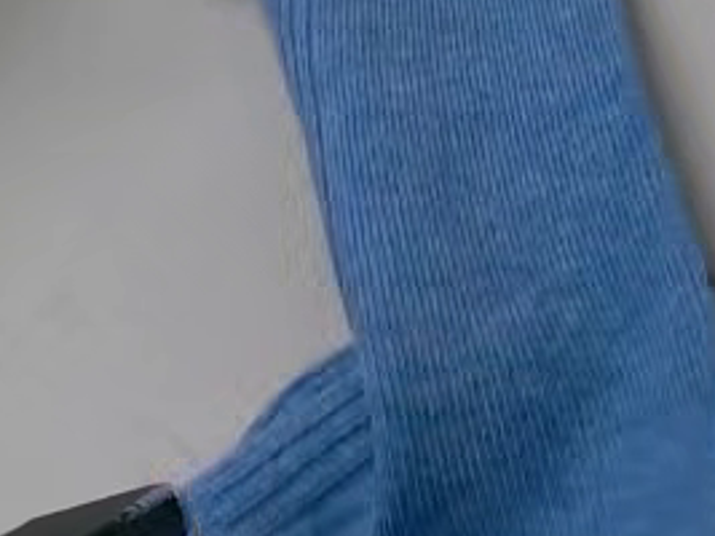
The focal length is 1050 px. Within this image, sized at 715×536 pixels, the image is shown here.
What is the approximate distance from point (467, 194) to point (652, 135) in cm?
2.5

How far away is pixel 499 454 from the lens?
4.69 inches

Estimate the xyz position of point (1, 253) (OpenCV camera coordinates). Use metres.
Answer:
(-0.067, -0.002, 0.206)

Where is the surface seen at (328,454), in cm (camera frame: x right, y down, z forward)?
(-0.4, 2.3, 12.9)

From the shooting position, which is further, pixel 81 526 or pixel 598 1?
pixel 598 1

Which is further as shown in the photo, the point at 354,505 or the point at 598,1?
the point at 598,1

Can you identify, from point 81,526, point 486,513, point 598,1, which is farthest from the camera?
point 598,1

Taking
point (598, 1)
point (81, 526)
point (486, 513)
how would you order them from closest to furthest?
point (81, 526) < point (486, 513) < point (598, 1)

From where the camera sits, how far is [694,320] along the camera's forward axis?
119 mm

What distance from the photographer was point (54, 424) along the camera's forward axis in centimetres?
17.3

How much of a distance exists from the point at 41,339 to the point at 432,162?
8.1 cm

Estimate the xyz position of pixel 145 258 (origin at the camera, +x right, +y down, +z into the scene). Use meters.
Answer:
(-0.036, -0.001, 0.183)

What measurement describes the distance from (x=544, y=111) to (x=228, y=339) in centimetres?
5.8

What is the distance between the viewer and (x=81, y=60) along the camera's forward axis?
8.91 inches

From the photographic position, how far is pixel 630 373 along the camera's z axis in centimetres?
12.0

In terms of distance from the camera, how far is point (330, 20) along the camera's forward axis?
16.9 centimetres

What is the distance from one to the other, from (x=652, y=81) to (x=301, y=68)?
0.052m

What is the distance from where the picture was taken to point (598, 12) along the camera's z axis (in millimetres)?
154

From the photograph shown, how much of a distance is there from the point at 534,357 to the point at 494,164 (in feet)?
0.103

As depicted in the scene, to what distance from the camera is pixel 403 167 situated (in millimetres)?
146

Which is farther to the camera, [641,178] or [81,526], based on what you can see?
[641,178]

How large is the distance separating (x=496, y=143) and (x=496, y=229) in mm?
15

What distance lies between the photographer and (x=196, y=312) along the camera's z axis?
0.558 ft
